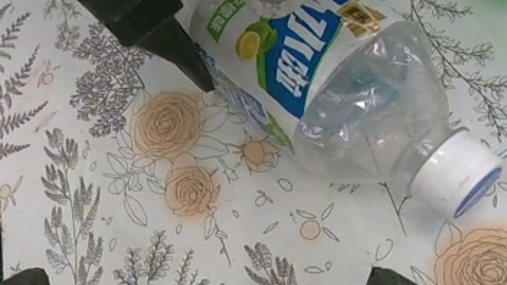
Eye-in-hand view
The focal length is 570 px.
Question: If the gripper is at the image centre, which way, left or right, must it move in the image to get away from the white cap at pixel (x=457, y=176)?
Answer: Left

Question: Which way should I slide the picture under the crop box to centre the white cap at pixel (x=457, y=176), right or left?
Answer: Left

